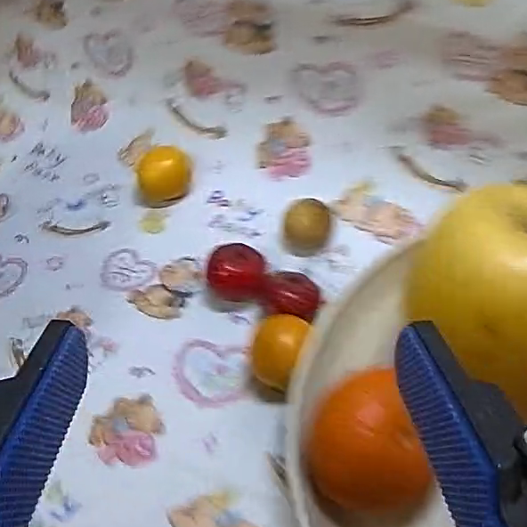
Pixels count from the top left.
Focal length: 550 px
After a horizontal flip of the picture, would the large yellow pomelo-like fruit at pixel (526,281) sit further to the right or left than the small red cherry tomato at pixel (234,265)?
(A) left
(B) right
(A)
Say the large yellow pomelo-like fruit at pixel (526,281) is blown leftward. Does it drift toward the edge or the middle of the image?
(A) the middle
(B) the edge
(A)
